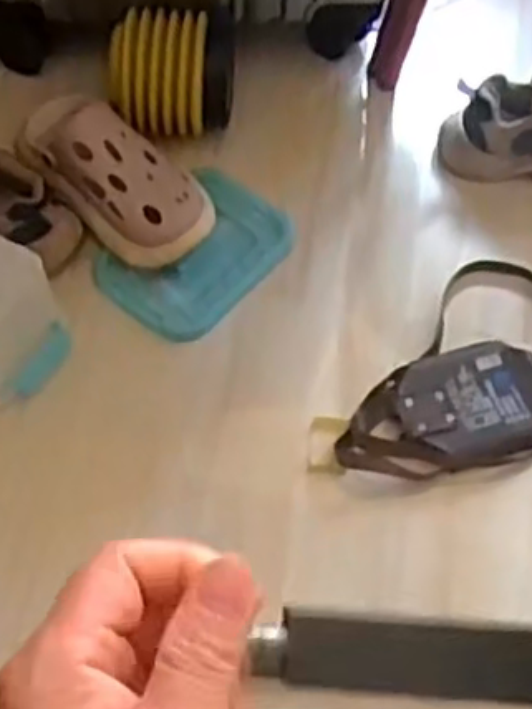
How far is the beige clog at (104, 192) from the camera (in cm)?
95.4
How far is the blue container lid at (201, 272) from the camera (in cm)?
96.4
